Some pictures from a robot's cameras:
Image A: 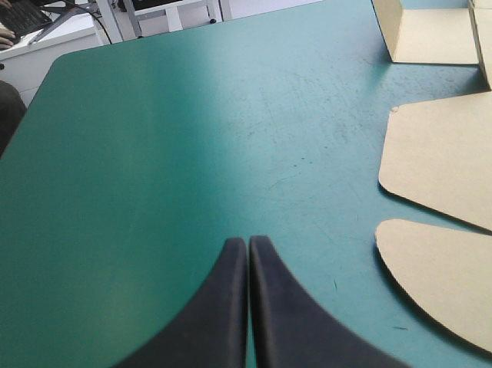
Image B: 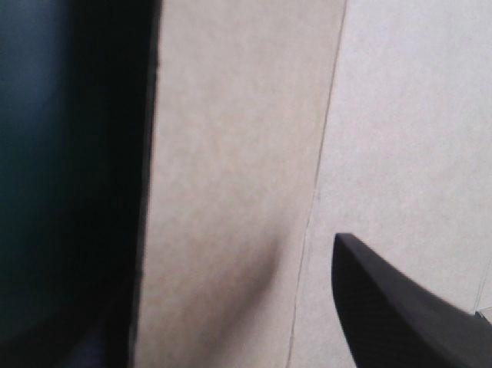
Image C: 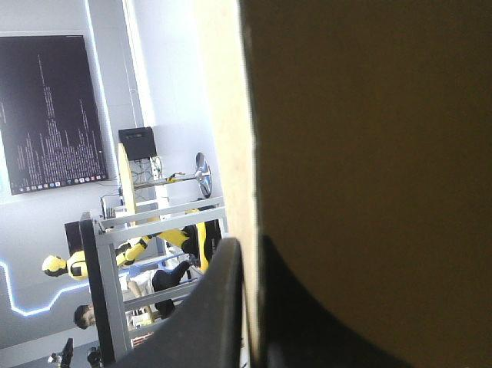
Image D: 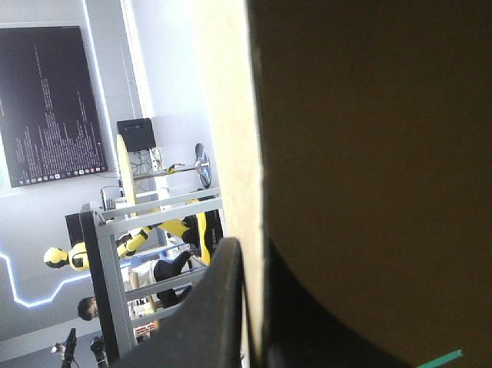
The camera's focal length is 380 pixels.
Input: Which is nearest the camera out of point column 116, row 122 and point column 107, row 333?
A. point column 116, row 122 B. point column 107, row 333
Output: B
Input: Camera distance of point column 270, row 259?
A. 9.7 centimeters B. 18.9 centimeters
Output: A
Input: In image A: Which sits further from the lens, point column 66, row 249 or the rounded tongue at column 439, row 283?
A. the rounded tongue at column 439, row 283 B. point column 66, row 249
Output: B
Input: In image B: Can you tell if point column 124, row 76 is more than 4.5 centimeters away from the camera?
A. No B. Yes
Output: B
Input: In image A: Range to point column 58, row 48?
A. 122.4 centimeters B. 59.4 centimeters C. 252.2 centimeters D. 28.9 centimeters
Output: A
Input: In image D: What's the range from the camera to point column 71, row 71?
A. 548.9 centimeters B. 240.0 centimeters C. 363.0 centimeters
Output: A
